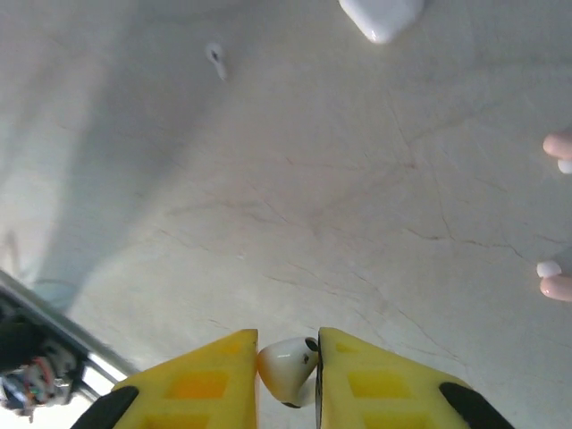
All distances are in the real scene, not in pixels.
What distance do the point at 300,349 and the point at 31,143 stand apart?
1.618 feet

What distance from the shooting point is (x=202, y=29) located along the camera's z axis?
0.330 metres

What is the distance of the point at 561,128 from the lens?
21.8cm

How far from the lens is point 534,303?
8.84 inches

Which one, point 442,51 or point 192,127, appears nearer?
point 442,51

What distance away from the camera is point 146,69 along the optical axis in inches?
14.17

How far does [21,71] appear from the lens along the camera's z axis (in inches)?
17.62

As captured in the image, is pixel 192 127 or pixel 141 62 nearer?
pixel 192 127

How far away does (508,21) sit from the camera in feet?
0.750

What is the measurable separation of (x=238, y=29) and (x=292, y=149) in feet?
0.406

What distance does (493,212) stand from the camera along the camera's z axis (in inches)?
9.19

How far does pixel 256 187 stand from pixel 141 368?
231mm

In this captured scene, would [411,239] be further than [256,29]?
No

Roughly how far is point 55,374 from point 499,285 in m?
0.467

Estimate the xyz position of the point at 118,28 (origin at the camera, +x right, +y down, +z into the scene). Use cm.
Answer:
(-17.7, -20.3, 37.6)

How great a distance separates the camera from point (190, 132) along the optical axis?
337 mm

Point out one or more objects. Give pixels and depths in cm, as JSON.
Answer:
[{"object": "earbud", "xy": [288, 364], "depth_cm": 8.6}]

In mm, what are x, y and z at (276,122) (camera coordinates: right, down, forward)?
(-4, -79, 299)
